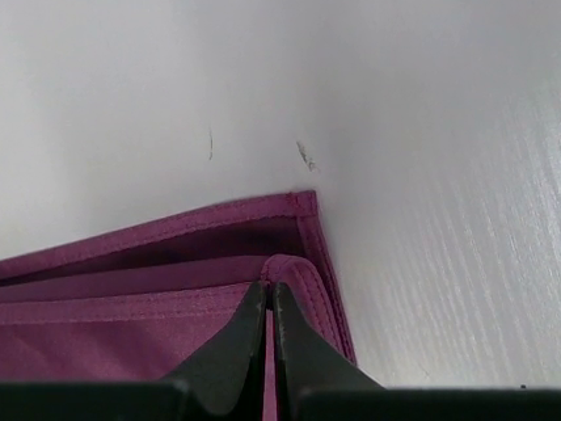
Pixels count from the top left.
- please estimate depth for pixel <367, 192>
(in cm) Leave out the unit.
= 16.5
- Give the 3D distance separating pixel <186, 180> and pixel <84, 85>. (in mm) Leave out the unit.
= 53
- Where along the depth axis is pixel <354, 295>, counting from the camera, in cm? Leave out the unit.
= 17.3
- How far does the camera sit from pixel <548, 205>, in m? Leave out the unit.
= 0.149
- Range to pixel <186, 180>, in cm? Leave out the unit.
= 18.4
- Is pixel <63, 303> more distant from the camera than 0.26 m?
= No
